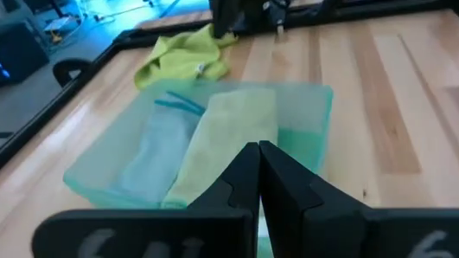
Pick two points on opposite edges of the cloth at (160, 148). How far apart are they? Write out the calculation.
Physical size ≈ 15.5 cm
Endpoints: (134, 199), (186, 99)
Size in the image = sqrt((186 - 134)^2 + (199 - 99)^2) = 113 px
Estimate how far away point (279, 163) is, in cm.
8.4
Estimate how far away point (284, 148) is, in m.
0.34
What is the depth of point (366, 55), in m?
0.46
